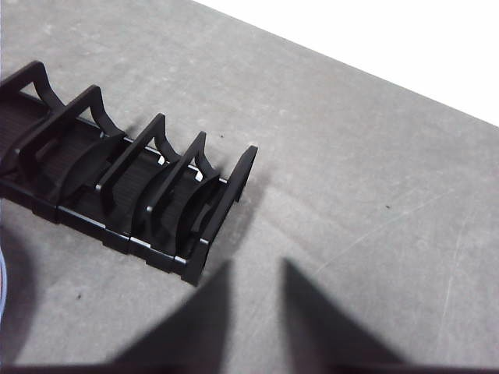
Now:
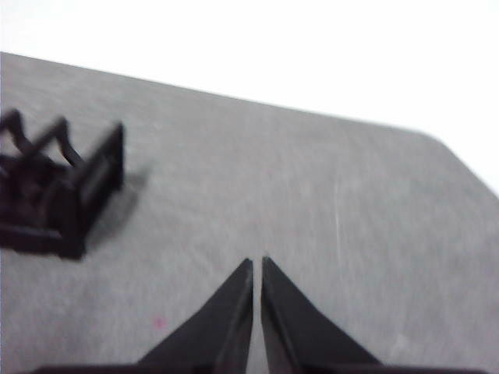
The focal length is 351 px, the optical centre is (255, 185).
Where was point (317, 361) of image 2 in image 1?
on the gripper
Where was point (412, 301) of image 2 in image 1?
out of view
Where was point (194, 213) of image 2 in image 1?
[303, 248]
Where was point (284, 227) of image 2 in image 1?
[391, 288]
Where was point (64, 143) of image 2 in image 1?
[200, 158]
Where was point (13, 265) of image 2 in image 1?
[143, 278]
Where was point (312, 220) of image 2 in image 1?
[422, 283]
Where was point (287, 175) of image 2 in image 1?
[407, 211]
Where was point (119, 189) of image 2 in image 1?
[238, 201]
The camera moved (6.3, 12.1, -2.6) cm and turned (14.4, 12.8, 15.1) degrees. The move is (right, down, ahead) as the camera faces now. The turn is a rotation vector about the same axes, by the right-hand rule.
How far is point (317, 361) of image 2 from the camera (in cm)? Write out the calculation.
In image 1: it moves with the camera, so can't triangulate
Estimated depth ≈ 6.6 cm
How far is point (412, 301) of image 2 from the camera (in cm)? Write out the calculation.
In image 1: out of view, so can't triangulate
Estimated depth ≈ 32.7 cm
